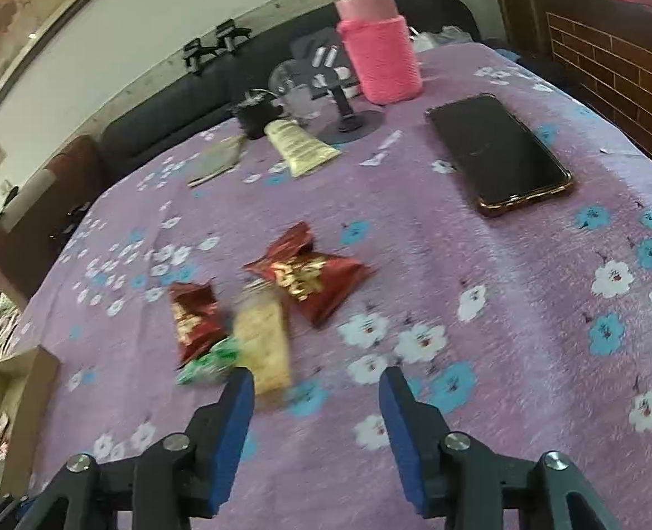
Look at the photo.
camera to point x=146, y=129 distance pls about 54.3 inches
i need the depth for point x=433, y=112 about 11.9 inches
dist point x=74, y=121 to point x=389, y=244? about 85.0 inches
I'm trying to figure out if point x=389, y=244 or point x=25, y=245 is closer to the camera. Which? point x=389, y=244
Compute the depth of point x=74, y=121 in camera coordinates. about 58.9 inches
does point x=83, y=148 sit closer to the lens than point x=606, y=206 does
Write 1 for yes and 0 for no. 0
